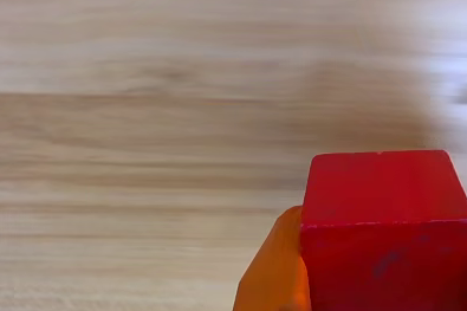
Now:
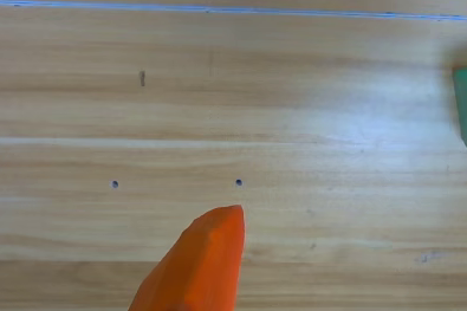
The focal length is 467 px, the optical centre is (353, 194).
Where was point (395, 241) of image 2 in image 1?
[418, 58]
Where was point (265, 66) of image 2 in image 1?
out of view
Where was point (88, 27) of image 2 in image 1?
out of view
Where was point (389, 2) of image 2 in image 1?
out of view
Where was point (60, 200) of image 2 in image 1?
out of view
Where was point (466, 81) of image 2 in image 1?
out of view
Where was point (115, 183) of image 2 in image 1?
out of view
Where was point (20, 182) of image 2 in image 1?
out of view
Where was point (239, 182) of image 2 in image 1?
out of view
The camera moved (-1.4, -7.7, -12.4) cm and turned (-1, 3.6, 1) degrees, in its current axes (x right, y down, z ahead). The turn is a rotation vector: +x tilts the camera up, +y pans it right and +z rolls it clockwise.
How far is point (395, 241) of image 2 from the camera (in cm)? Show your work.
In image 1: (418, 58)
Lens distortion: small
With the camera's turn undone = (418, 58) rotated by (1, -3.6, -1) degrees = (386, 49)
Disparity in y = 49 − 241 = -192 px
Pixels from centre = 49 − 194 = -145 px
Depth = (focal length × move down − pixels from centre × move ahead) / disparity = (467 × (-7.7) − (-145) × (-12.4)) / (-192) = (-3595.9 − 1798) / (-192) = -5393.9 / (-192) = 28.1 cm
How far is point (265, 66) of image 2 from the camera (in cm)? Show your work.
In image 1: out of view, so can't triangulate
Estimated depth ≈ 22.7 cm
